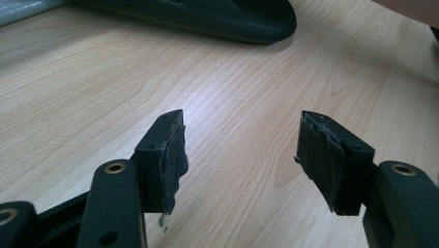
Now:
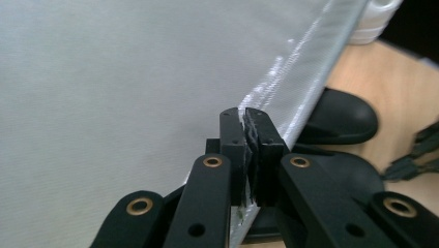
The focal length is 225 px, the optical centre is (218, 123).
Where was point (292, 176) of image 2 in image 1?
on the gripper
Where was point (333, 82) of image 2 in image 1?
out of view
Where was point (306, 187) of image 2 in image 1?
on the gripper
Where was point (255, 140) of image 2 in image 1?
on the gripper
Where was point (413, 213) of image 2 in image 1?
on the gripper
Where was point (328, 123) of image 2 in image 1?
out of view
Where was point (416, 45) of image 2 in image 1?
out of view
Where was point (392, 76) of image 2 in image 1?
out of view
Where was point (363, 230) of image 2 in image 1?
on the gripper
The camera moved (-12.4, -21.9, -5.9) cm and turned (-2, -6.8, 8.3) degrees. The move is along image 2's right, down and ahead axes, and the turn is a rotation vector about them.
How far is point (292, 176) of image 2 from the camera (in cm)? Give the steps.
In image 1: it moves with the camera, so can't triangulate
Depth ~ 6.6 cm
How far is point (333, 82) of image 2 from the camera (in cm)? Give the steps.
In image 1: out of view, so can't triangulate
Depth ~ 40.0 cm
